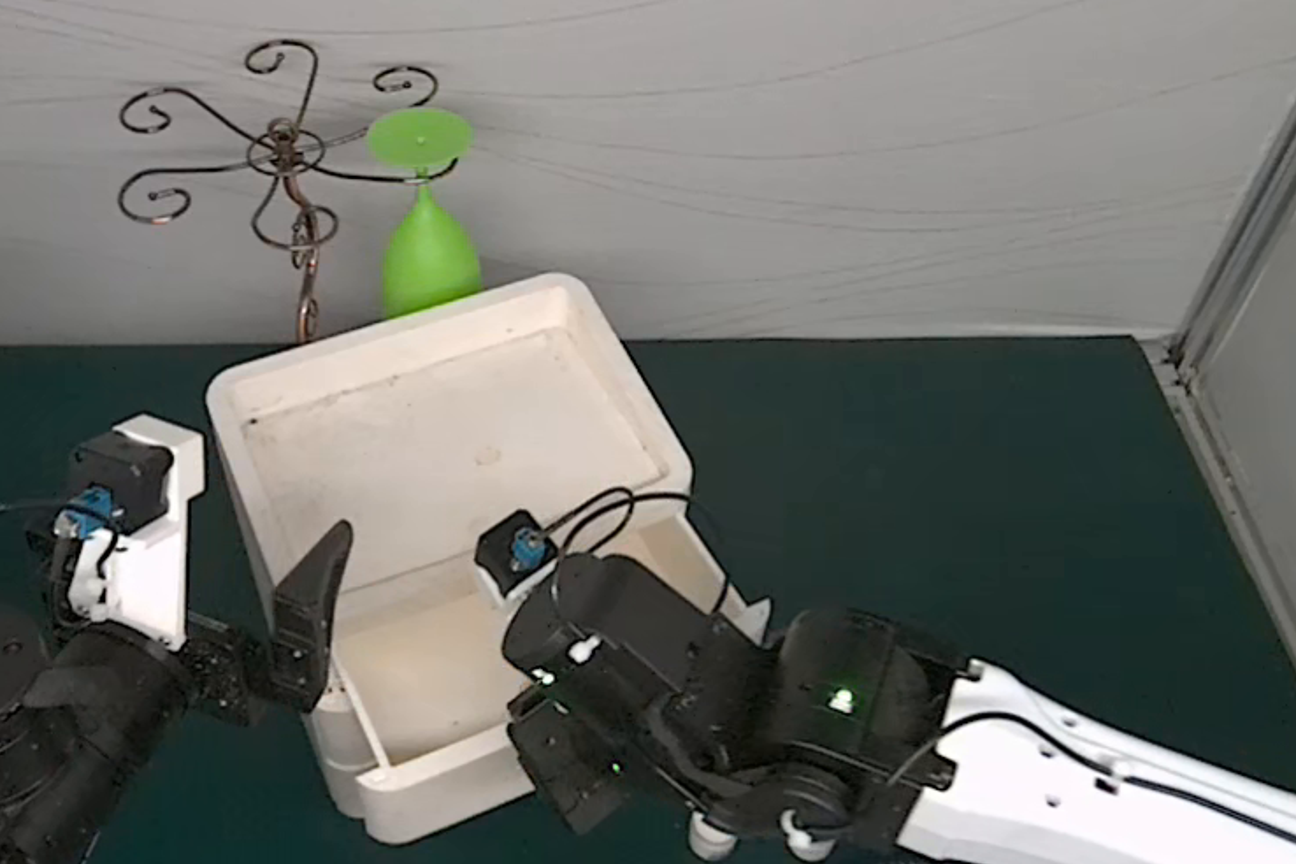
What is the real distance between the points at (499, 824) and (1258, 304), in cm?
89.9
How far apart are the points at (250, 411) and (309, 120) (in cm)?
24.7
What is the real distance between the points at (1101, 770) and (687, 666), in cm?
15.2
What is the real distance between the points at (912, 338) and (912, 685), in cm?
81.0
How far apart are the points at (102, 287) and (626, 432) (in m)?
0.602
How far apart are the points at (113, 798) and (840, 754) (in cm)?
28.5
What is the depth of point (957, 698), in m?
0.475
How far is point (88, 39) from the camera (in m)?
1.008
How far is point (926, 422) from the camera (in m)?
1.188
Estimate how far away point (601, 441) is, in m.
0.851
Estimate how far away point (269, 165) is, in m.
0.920
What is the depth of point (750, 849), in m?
0.913
